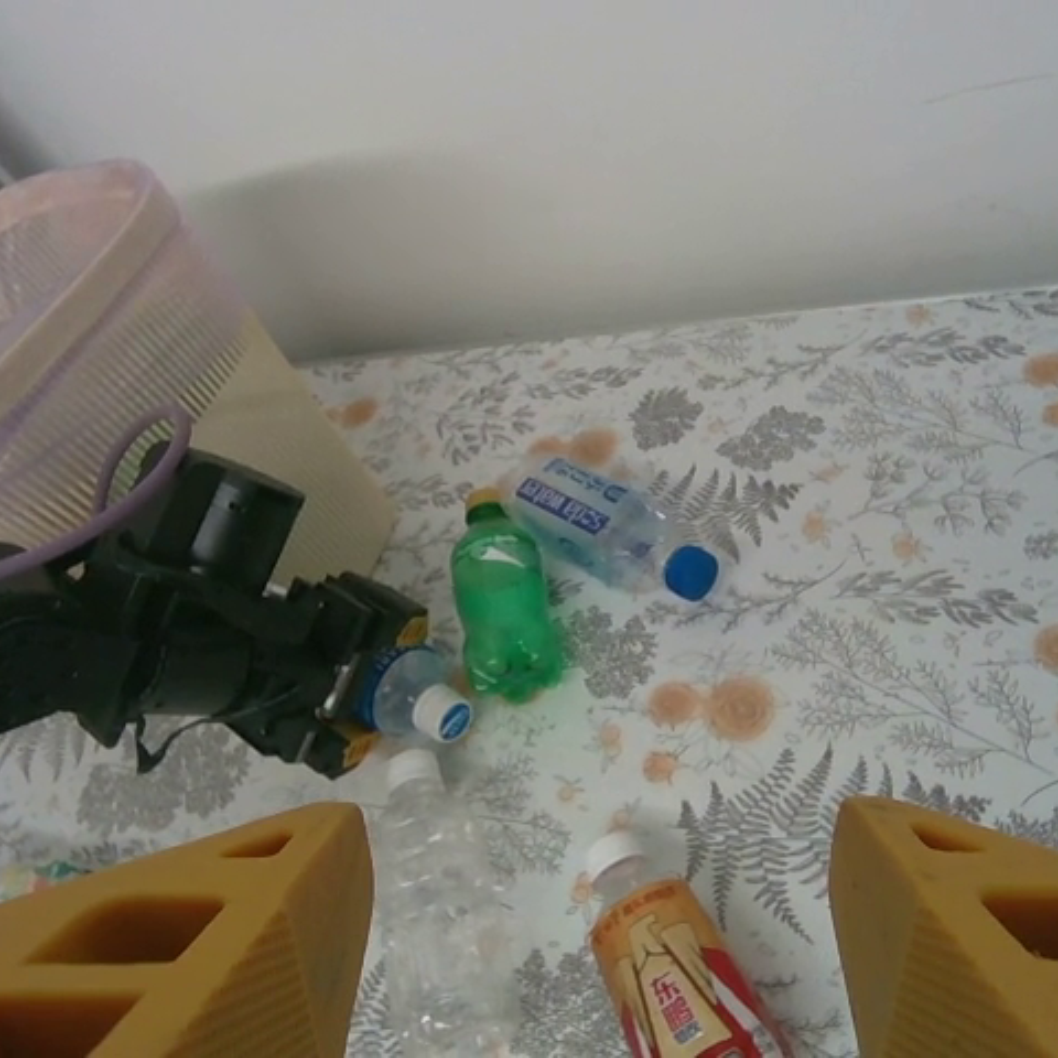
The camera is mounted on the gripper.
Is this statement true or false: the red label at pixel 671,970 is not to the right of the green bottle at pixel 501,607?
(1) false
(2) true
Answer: 1
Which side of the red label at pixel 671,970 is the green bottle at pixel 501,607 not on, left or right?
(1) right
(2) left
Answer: 1
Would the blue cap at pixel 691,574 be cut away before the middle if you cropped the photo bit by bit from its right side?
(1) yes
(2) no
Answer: 1
